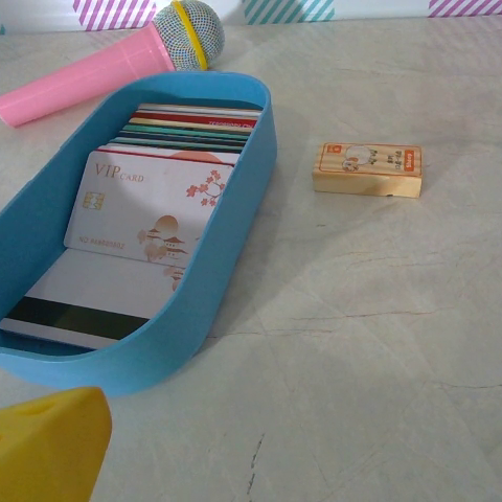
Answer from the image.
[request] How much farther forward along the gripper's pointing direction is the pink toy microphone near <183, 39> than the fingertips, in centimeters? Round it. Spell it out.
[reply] Twenty-eight centimetres
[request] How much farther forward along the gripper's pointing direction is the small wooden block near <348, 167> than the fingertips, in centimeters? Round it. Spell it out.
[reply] Sixteen centimetres
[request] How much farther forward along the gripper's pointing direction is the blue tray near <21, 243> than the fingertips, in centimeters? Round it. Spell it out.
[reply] Eleven centimetres
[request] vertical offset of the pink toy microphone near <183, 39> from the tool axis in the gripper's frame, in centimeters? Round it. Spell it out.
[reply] Eight centimetres up
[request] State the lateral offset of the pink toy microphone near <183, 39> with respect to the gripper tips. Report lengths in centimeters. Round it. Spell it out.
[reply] Ten centimetres to the left
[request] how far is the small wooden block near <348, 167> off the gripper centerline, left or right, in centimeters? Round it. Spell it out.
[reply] Two centimetres to the right
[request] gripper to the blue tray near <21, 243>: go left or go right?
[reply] Left
